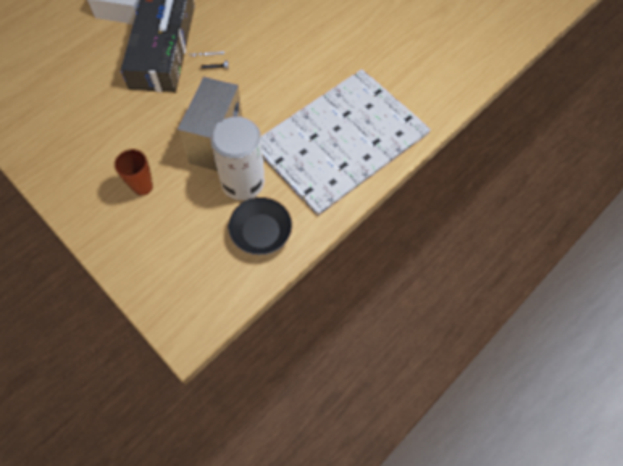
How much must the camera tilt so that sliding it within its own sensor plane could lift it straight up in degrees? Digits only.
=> 65
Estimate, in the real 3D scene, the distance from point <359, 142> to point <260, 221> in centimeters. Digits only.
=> 20.1
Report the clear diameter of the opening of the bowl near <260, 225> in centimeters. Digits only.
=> 9.0
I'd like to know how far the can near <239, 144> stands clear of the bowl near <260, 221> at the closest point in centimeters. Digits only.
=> 0.9
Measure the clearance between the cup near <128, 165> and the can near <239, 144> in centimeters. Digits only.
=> 9.6
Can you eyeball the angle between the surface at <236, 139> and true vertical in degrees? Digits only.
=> 90
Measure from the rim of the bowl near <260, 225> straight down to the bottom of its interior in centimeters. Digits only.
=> 1.9
